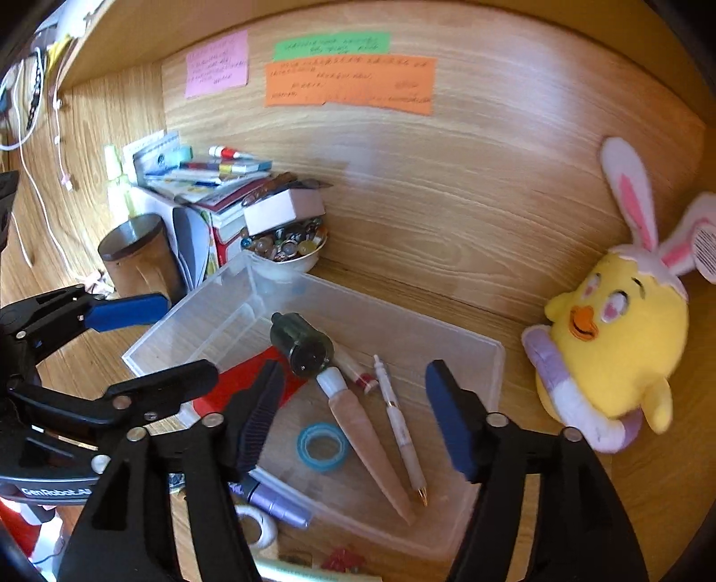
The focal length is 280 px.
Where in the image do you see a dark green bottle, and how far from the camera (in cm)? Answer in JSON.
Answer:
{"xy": [302, 345], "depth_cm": 21.5}

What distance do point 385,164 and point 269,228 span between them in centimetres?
15.0

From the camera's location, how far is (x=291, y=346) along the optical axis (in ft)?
0.701

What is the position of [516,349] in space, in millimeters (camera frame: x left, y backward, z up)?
(-192, -281, -61)

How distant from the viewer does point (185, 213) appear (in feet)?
0.846

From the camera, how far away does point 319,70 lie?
230mm

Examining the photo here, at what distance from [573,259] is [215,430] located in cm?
34.3

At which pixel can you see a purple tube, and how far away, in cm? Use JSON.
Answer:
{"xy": [273, 502], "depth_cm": 14.8}

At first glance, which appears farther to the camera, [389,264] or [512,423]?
[389,264]

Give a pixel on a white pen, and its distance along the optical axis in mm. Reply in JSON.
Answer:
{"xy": [401, 425], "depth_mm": 204}

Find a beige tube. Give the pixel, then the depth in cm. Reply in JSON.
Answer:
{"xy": [372, 443], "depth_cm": 18.7}

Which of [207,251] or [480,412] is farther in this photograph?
[207,251]

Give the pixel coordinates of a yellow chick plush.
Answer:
(618, 345)

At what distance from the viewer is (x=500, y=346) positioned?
0.628 feet

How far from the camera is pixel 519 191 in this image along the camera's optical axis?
0.752ft

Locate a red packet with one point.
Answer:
[242, 385]

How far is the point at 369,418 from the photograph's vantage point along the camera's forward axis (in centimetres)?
22.1

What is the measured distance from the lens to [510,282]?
0.963 ft

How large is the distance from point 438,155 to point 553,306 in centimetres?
21.4

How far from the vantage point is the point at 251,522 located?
0.138m

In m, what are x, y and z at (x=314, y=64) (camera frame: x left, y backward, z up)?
(0.043, -0.226, 0.261)

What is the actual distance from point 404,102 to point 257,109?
19.8cm

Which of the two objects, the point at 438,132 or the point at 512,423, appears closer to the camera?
the point at 512,423
